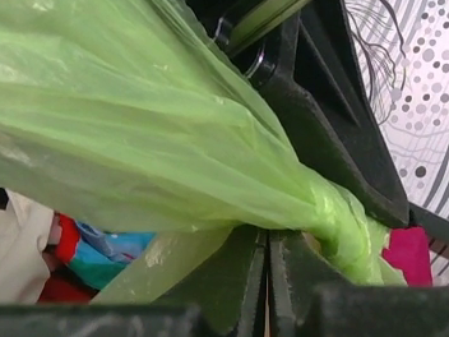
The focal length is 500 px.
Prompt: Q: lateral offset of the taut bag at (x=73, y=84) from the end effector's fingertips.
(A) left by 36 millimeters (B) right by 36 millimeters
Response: (A)

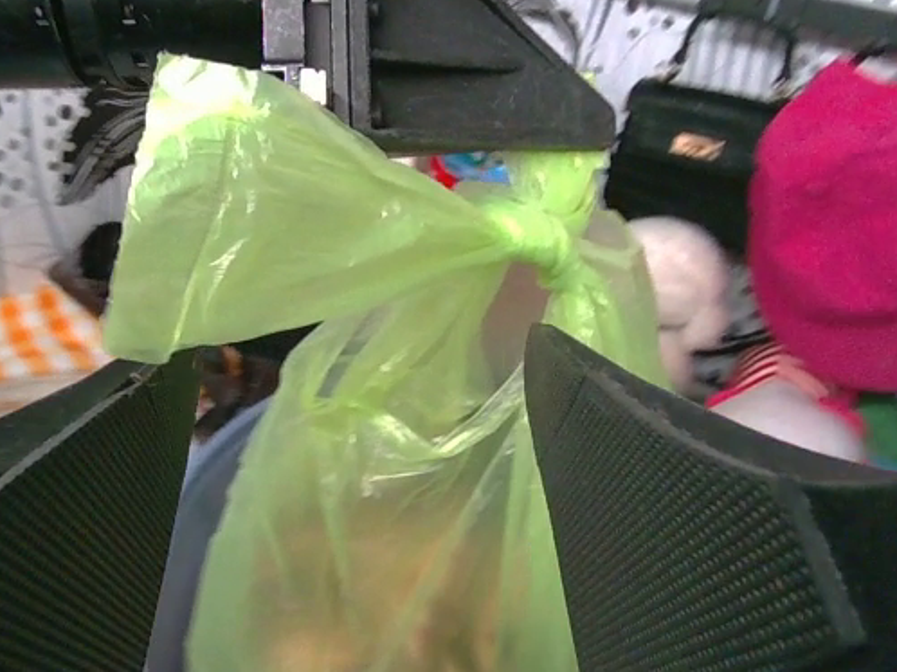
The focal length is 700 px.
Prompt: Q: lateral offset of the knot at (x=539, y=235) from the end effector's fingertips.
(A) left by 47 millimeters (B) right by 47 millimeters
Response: (B)

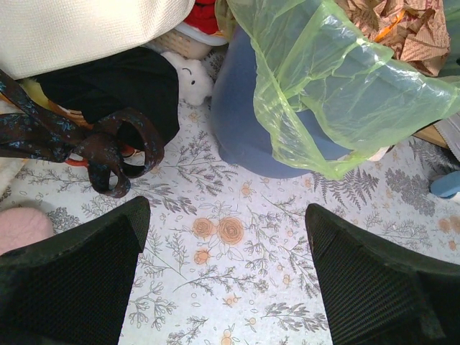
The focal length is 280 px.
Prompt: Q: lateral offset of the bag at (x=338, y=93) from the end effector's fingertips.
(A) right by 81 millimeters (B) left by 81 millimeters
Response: (A)

